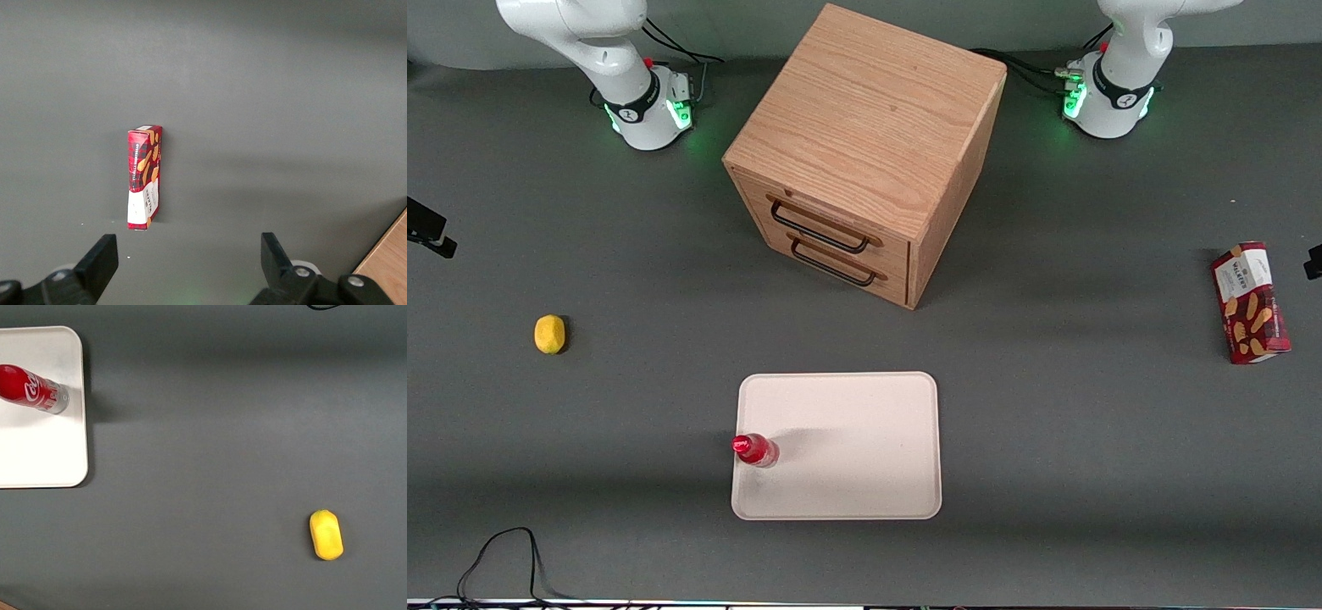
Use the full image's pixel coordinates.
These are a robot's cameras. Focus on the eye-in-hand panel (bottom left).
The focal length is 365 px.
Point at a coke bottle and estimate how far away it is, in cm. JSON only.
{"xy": [16, 384], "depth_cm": 49.3}
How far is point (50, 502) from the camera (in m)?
0.631
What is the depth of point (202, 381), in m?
0.601
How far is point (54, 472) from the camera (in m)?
0.625
